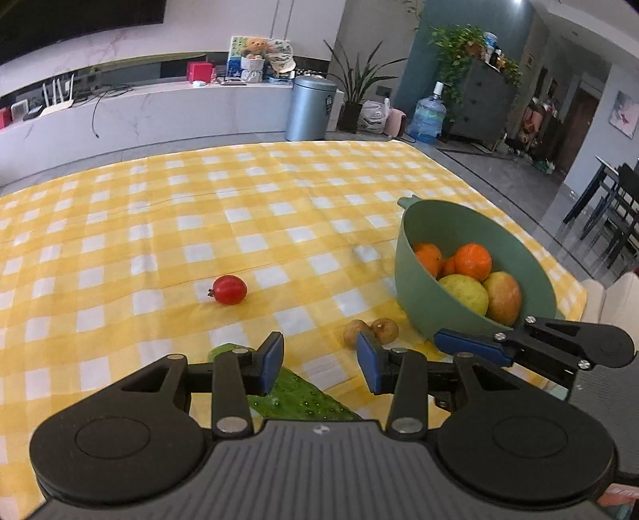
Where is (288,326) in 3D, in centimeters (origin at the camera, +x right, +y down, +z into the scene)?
(-2.9, 5.1, 25.9)

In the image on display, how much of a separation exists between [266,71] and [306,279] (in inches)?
71.25

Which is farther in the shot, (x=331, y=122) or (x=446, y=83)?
(x=446, y=83)

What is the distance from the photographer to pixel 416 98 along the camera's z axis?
2.36 metres

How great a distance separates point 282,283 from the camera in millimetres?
294

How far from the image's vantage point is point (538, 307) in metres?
0.27

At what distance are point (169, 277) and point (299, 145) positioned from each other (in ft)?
1.34

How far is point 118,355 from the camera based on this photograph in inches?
7.67

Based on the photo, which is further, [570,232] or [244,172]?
[570,232]

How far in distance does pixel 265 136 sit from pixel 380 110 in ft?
3.17

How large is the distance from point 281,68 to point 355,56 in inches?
26.09

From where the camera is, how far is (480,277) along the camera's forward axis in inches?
11.13

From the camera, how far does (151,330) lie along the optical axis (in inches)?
8.64

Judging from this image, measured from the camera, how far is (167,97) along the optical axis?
1.21 meters

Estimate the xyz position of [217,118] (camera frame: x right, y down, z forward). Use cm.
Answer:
(-58.3, -84.3, 145.4)

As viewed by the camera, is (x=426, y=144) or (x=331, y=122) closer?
(x=331, y=122)

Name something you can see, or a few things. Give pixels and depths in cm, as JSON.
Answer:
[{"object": "small red fruit", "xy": [229, 289], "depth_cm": 25.0}, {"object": "checked cloth", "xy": [239, 200], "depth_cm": 38.4}]

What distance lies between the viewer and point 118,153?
4.037 ft
